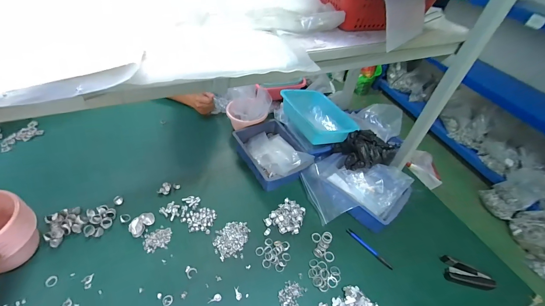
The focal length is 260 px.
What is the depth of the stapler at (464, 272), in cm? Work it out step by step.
Opposite edges: (439, 258), (496, 285)
Actual size parallel to the image plane ~ 16.3 cm
Apparent size = sqrt((496 - 439)**2 + (285 - 258)**2) = 63 px
Distance from the camera = focal length * actual size / apparent size = 260 * 16.3 / 63 = 67.3 cm
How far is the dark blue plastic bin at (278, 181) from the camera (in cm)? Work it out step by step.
Opposite edges: (251, 125), (293, 181)
Actual size parallel to the image plane ~ 22.6 cm
Apparent size = sqrt((293 - 251)**2 + (181 - 125)**2) = 70 px
Distance from the camera = focal length * actual size / apparent size = 260 * 22.6 / 70 = 83.9 cm
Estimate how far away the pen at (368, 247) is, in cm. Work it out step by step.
Opposite edges: (347, 229), (393, 269)
Actual size parallel to the image plane ~ 16.5 cm
Apparent size = sqrt((393 - 347)**2 + (269 - 229)**2) = 61 px
Distance from the camera = focal length * actual size / apparent size = 260 * 16.5 / 61 = 70.3 cm
